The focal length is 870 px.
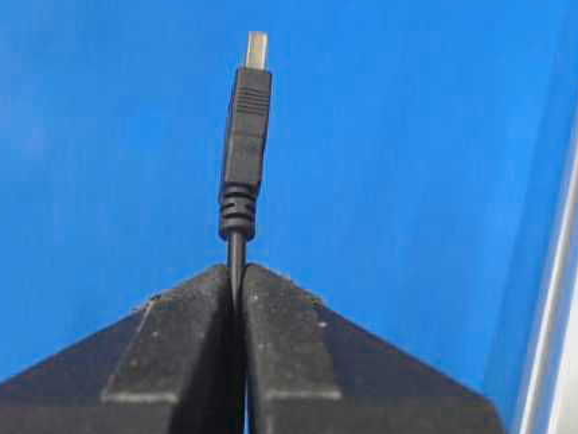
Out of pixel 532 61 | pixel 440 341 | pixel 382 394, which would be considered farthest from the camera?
pixel 532 61

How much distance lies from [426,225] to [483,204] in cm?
1.9

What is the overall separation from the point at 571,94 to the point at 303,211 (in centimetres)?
9.6

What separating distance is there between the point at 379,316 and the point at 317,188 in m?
0.044

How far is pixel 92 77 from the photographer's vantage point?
0.910 ft

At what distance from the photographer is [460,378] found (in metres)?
0.247

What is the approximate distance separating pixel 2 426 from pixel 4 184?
198 mm

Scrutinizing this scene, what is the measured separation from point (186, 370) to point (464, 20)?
23.1 centimetres

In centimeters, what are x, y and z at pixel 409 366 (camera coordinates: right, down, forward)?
(1.3, 1.6, 9.4)

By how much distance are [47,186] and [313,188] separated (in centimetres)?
8.1

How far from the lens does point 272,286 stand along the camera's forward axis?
134 millimetres

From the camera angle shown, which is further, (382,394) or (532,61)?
(532,61)

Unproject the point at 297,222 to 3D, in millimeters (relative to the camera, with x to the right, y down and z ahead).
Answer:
(3, 2, 263)

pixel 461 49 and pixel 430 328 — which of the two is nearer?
pixel 430 328

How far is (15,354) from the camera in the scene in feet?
0.777

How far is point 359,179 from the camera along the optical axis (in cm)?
27.0

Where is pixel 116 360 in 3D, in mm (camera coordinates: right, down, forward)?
(-19, 16, 95)

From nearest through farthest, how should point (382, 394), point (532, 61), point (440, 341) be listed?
point (382, 394) → point (440, 341) → point (532, 61)

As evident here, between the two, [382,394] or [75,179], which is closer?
[382,394]

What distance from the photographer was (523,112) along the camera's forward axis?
0.283 metres

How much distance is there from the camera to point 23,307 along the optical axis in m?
0.244

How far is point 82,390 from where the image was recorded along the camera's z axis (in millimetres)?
83

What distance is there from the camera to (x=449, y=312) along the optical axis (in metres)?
0.255
